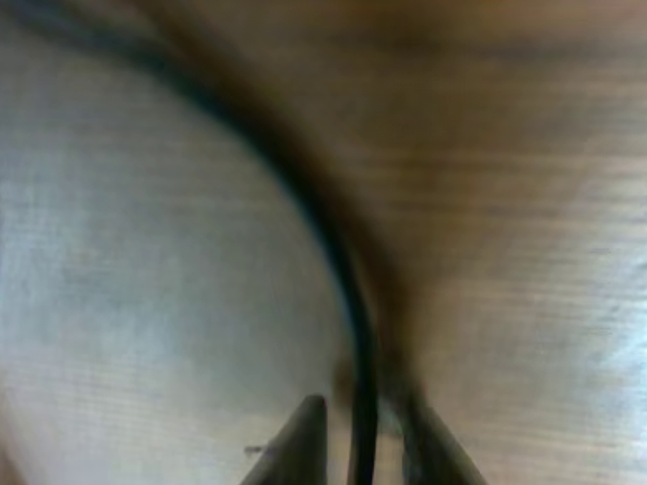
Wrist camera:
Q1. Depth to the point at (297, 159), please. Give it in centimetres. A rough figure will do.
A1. The depth is 8 centimetres.

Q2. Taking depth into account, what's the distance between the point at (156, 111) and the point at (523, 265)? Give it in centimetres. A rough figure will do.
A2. 6 centimetres or so.

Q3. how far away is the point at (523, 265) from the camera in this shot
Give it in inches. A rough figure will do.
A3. 3 inches or so.

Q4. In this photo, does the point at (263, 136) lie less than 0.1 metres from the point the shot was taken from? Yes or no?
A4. Yes

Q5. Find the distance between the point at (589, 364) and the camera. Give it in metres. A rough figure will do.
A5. That's 0.08 metres.

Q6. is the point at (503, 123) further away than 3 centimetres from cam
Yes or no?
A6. Yes

